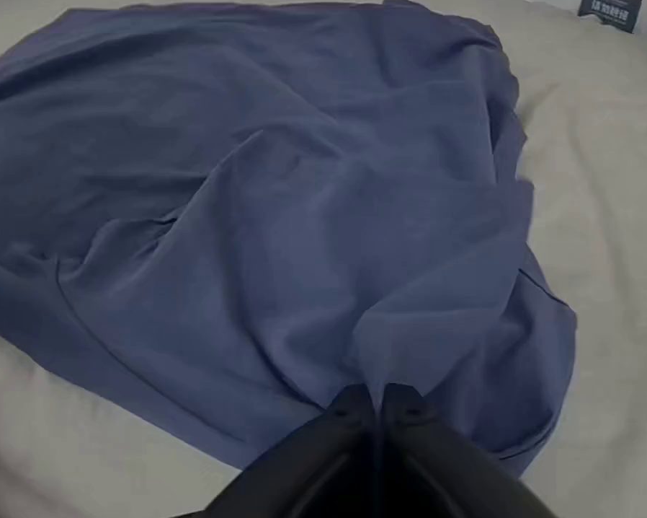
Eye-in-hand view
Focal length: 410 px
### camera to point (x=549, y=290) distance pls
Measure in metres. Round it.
0.19

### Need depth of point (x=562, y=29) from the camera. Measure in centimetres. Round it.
58

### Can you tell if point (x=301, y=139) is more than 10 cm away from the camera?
Yes.

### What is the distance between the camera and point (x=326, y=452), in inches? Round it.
3

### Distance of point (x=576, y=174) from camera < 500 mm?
Yes.

